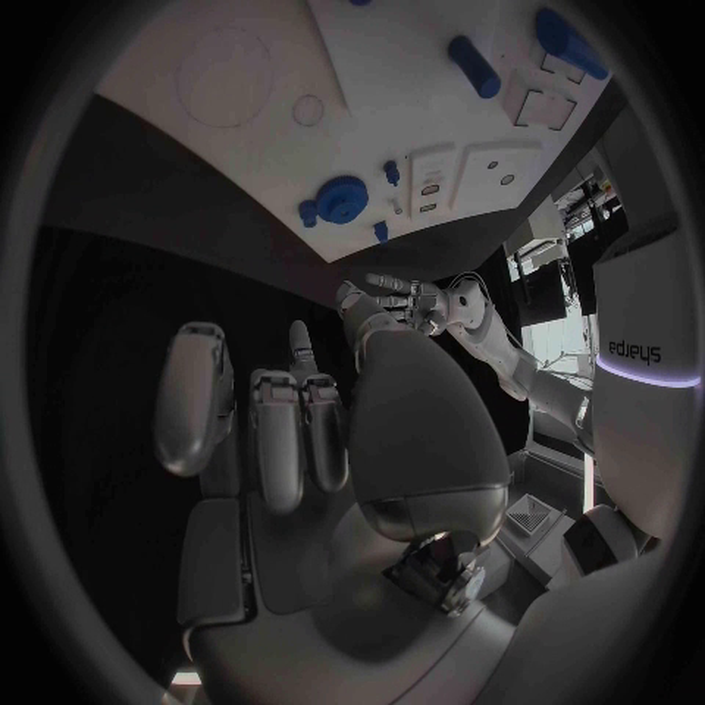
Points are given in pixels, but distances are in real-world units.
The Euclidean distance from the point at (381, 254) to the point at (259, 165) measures 30.3 centimeters.
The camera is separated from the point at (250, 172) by 13.8 centimeters.
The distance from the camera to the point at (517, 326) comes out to 116.8 centimeters.
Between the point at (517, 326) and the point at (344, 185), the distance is 163.5 centimeters.
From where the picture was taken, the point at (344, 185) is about 17.8 centimeters away.
